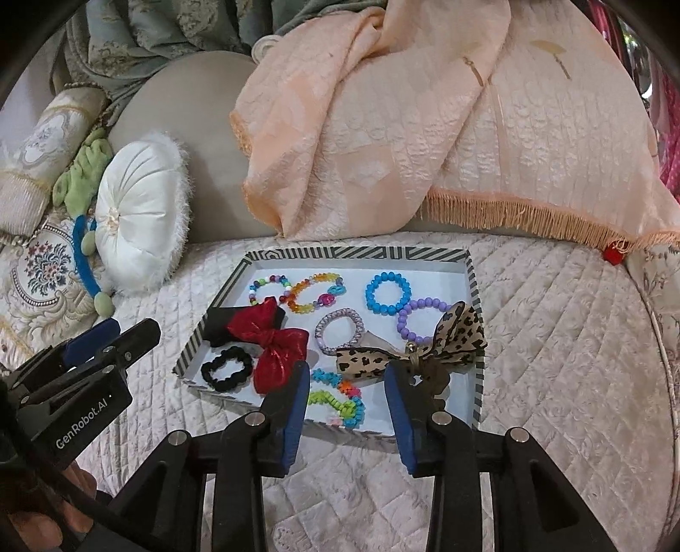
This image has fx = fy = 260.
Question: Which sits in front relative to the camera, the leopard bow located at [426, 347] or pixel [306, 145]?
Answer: The leopard bow located at [426, 347].

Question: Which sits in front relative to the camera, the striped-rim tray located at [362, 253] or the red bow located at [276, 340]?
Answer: The red bow.

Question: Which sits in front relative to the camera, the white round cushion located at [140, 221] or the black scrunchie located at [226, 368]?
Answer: The black scrunchie.

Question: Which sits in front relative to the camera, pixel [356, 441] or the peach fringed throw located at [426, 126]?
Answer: Pixel [356, 441].

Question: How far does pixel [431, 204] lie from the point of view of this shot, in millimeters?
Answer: 369mm.

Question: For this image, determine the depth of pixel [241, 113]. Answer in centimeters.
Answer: 40.4cm.

